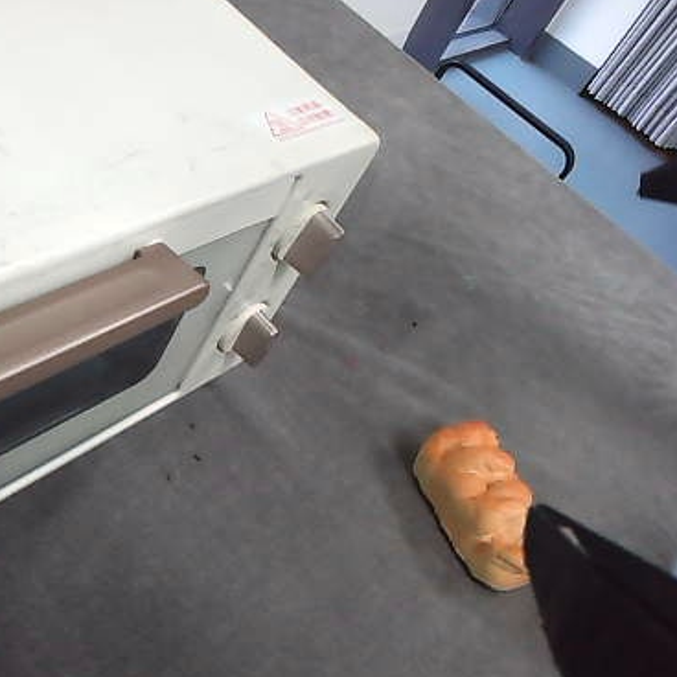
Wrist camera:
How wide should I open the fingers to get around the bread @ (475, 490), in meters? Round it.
0.06
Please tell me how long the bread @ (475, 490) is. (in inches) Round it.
4
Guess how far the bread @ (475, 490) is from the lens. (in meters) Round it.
0.51
